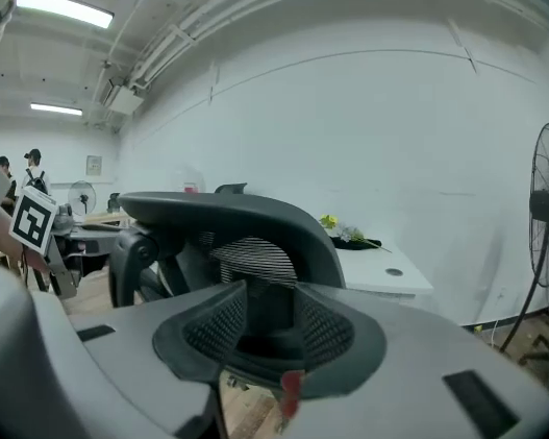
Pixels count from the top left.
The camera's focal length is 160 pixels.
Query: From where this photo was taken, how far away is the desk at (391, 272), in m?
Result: 0.60
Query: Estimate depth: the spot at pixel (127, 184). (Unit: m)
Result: 3.04
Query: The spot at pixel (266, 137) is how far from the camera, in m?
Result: 1.31
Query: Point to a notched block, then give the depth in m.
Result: not visible
